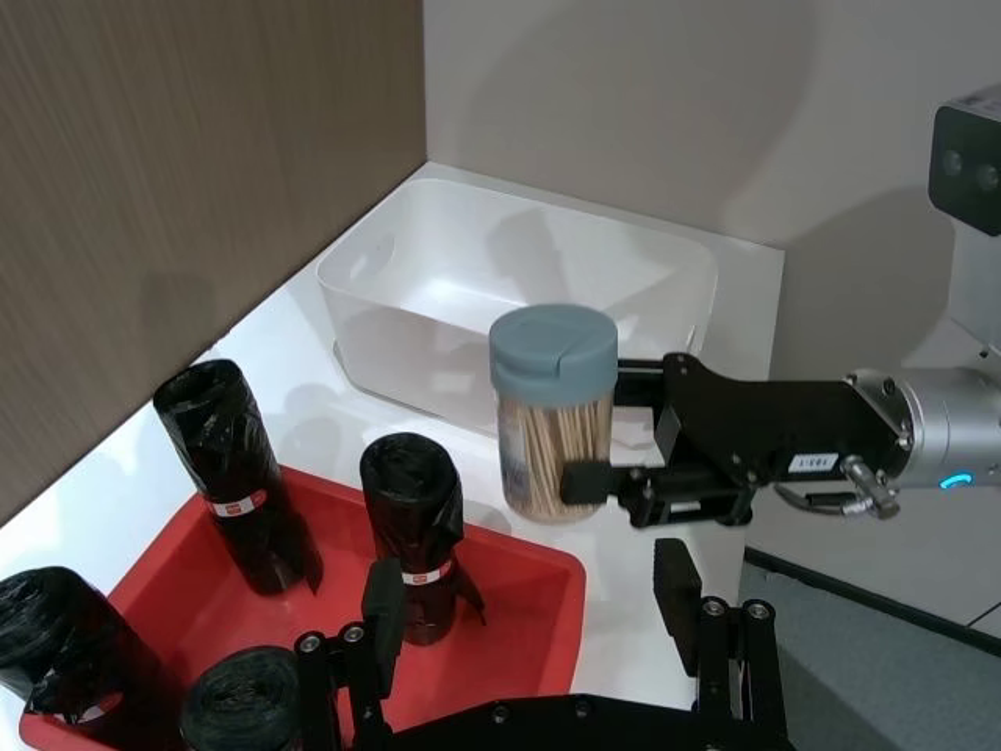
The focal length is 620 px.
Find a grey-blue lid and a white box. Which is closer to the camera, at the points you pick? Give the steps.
Grey-blue lid: at (554, 352), depth ~ 21.9 cm
White box: at (460, 249), depth ~ 62.8 cm
Compare the depths: 21.9 < 62.8
Closer: grey-blue lid
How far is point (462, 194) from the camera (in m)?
0.59
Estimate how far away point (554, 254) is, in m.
0.59
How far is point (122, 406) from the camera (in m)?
0.50
